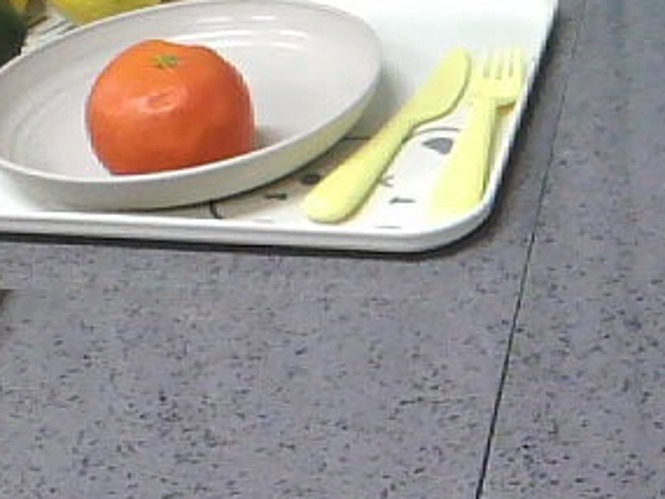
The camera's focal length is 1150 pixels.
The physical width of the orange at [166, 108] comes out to 6.8 centimetres.
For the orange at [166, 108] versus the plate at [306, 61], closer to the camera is the orange.
